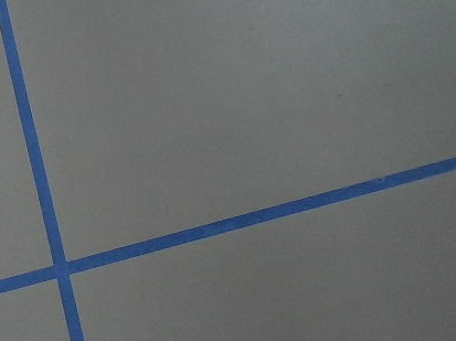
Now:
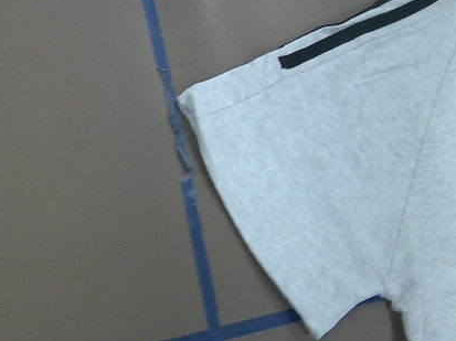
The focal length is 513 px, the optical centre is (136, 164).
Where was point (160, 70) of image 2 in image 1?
out of view
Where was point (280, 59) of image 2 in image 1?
out of view
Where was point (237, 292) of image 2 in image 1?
out of view
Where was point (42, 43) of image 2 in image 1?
out of view
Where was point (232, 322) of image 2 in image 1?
out of view
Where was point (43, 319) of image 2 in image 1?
[386, 137]
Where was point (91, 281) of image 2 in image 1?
[417, 106]
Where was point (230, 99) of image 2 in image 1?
out of view
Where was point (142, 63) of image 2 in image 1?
out of view
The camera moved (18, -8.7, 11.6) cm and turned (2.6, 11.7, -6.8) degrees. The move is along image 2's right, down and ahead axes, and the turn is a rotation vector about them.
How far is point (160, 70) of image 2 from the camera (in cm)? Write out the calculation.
Same point in image 1: out of view, so can't triangulate
Depth by eye ≈ 41.3 cm
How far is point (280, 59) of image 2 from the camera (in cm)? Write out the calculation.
Same point in image 1: out of view, so can't triangulate
Depth by eye ≈ 43.4 cm
